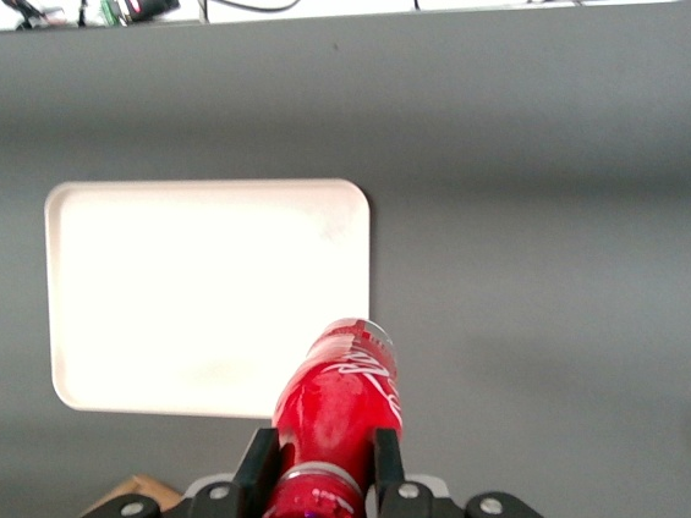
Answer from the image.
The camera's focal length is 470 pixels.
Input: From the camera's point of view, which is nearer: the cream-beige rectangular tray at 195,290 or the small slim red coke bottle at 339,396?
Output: The small slim red coke bottle
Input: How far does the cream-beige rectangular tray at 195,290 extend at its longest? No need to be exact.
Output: 38 centimeters
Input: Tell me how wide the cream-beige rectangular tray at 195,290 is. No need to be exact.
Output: 27 centimeters
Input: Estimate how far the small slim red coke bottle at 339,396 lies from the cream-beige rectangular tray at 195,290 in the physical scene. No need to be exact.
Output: 41 centimeters
